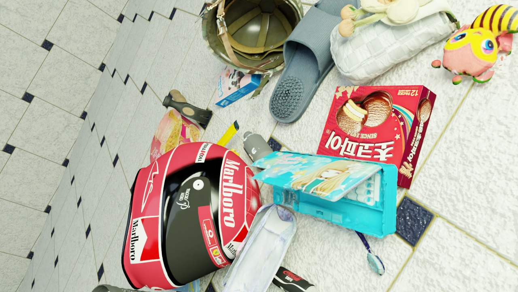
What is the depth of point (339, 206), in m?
0.478
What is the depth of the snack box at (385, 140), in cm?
54.9
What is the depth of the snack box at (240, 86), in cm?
91.4
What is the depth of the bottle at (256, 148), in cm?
75.5
